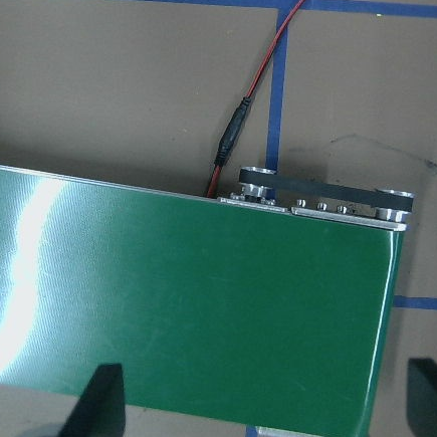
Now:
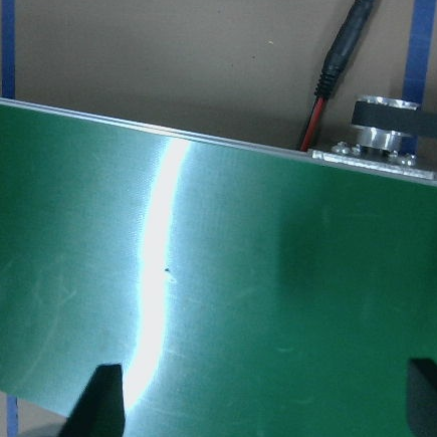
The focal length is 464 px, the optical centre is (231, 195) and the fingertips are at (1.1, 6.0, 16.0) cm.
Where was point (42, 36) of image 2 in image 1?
[11, 118]
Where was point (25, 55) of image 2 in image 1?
out of view
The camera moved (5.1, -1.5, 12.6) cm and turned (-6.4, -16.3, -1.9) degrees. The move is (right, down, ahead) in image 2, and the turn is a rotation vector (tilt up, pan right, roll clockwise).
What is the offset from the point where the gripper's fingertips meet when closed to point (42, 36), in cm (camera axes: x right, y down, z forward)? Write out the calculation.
Same point in image 1: (11, 118)
Lens distortion: small
With the camera's turn undone = (11, 118) rotated by (6.4, 16.3, 1.9) degrees = (157, 68)
Shift in x = 157 - 42 = 115 px
Pixels from centre = 157 - 231 = -74 px
Depth = (focal length * move right - pixels from centre * move ahead) / shift = (464 * 5.1 - (-74) * 12.6) / 115 = (2366.4 - (-932.4)) / 115 = 3298.8 / 115 = 28.7 cm
Right of the camera = (x - centre x) * depth / focal length = (42 - 231) * 28.7 / 464 = -11.7 cm
Down from the camera = (y - centre y) * depth / focal length = (36 - 195) * 28.7 / 464 = -9.8 cm
From the fingertips = (right, down, depth) - fingertips = (-11.7, -9.8, 28.7) - (1.1, 6.0, 16.0) = (-12.8, -15.8, 12.7) cm
Between the fingers? no
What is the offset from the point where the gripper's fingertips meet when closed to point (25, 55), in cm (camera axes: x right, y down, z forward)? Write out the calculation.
Same point in image 1: out of view, so can't triangulate
Depth by eye: about 29.1 cm
Right of the camera = (x - centre x) * depth / focal length = (25 - 231) * 29.1 / 464 = -12.9 cm
Down from the camera = (y - centre y) * depth / focal length = (55 - 195) * 29.1 / 464 = -8.8 cm
From the fingertips = (right, down, depth) - fingertips = (-12.9, -8.8, 29.1) - (1.1, 6.0, 16.0) = (-14.0, -14.8, 13.1) cm
Between the fingers? no
